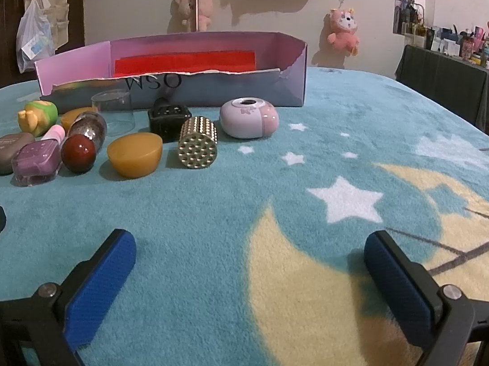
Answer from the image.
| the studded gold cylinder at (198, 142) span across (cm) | 2.5 |
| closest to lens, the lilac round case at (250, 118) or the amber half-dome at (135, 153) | amber half-dome |
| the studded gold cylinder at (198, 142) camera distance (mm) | 168 |
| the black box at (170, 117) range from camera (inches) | 8.0 |
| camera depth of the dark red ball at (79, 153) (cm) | 15.7 |
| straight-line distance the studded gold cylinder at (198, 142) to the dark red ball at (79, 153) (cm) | 8.2 |
